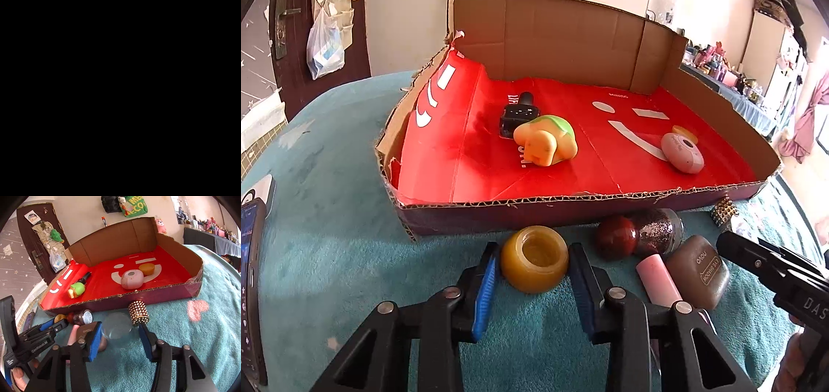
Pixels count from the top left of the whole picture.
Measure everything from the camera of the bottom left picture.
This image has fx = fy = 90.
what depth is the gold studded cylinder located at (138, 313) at 11.8 centimeters
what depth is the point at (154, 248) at 28.8 centimeters
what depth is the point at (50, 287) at 22.5 centimeters
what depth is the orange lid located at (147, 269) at 18.9 centimeters
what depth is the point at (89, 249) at 31.4 centimeters
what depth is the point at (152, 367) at 8.1 centimeters
